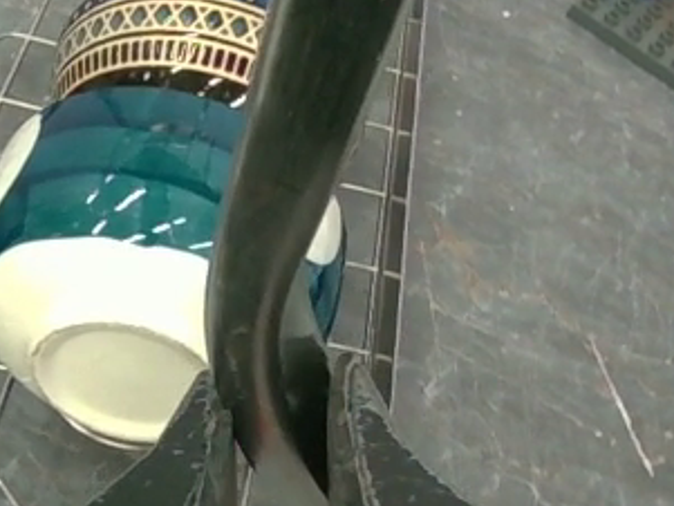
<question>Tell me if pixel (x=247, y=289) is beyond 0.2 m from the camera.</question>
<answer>no</answer>
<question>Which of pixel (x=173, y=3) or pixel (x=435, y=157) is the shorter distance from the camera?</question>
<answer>pixel (x=173, y=3)</answer>
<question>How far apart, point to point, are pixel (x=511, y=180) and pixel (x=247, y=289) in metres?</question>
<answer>0.402</answer>
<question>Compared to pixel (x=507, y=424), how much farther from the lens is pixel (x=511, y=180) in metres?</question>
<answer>0.086</answer>
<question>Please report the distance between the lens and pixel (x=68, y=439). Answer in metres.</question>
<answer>0.349</answer>
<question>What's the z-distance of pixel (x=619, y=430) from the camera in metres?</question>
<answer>0.423</answer>
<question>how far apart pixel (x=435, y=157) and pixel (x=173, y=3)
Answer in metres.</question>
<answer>0.226</answer>
